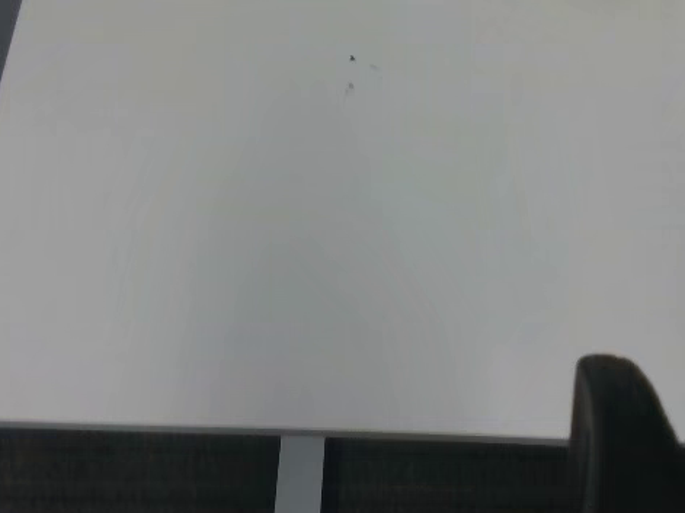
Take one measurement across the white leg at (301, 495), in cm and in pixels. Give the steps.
Physical size: about 6.5 cm
Edges: (276, 493), (320, 497)
Size in pixels = sqrt((320 - 276)^2 + (497 - 493)^2) = 44 px
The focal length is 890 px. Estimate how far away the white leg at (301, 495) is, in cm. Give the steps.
Distance = focal length * physical size / size in pixels = 890 * 6.5 / 44 = 131.5 cm
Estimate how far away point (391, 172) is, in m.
0.550
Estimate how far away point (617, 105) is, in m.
0.567
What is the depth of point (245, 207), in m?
0.541
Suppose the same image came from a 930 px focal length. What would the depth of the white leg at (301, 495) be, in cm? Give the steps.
Distance = focal length * physical size / size in pixels = 930 * 6.5 / 44 = 137.4 cm
